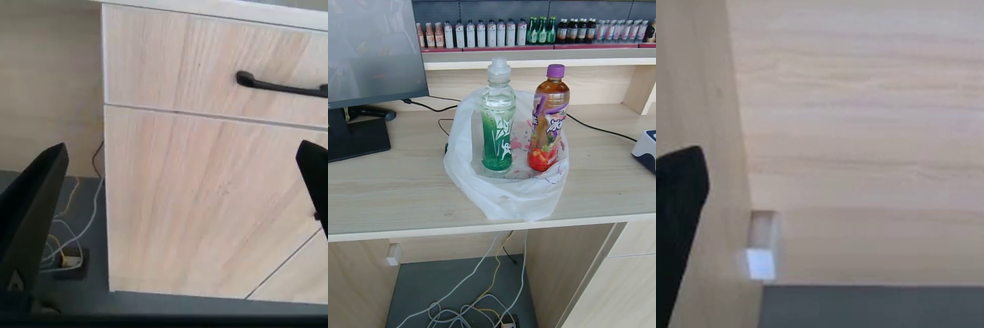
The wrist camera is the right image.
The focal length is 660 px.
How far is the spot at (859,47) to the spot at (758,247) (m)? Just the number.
0.354

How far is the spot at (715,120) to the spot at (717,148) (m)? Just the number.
0.033

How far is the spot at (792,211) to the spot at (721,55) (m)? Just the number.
0.348

